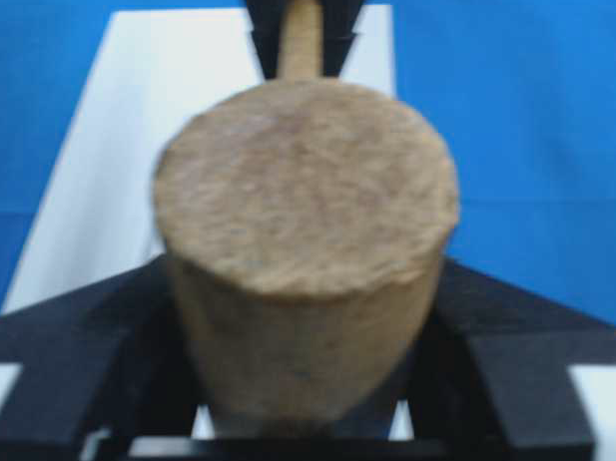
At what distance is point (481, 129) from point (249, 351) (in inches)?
14.38

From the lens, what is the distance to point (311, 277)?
7.4 cm

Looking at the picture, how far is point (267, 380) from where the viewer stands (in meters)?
0.089

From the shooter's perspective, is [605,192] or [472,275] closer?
[472,275]

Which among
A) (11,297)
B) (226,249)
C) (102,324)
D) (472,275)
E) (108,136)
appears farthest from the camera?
(108,136)

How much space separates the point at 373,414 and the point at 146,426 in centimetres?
3.8

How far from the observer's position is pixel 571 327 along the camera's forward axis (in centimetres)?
10.0

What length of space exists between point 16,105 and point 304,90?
421mm

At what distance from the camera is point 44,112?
1.475ft

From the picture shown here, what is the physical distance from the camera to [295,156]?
0.287 feet

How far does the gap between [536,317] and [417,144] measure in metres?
0.038

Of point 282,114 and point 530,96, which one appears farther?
point 530,96

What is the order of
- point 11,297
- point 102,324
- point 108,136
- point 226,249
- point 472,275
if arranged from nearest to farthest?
point 226,249 < point 102,324 < point 472,275 < point 11,297 < point 108,136

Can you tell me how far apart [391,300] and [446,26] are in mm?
449

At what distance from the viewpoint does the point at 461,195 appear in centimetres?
38.6

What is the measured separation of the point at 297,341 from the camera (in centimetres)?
8.0

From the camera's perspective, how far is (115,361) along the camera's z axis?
0.328 feet

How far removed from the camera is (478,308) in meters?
0.115

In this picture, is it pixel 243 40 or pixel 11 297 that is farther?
pixel 243 40

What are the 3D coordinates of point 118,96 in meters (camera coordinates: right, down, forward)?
(-0.135, -0.096, 0.450)

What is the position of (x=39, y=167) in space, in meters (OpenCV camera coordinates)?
(-0.178, -0.042, 0.418)

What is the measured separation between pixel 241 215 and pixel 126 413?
0.041 meters

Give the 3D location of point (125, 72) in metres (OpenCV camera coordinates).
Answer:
(-0.135, -0.117, 0.466)
